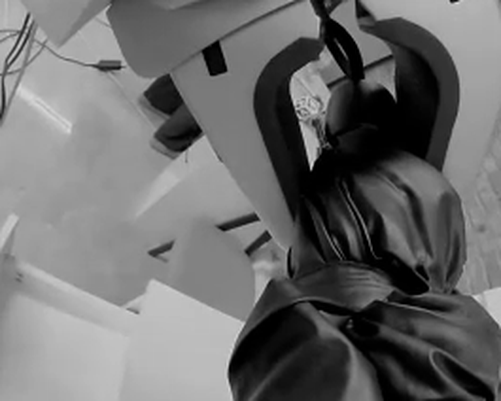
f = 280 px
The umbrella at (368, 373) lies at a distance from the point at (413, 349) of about 14 mm.
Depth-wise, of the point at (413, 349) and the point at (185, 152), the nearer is the point at (413, 349).
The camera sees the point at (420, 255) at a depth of 79 mm.
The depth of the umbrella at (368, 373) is 57 mm.
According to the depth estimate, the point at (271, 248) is 1222 mm from the camera.
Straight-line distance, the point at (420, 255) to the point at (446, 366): 38 mm.
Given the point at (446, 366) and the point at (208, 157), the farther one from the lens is the point at (208, 157).
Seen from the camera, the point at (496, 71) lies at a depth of 68 mm.
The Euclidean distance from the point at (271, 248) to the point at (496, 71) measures 1180 mm.
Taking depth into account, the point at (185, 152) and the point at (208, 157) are 452 mm apart.
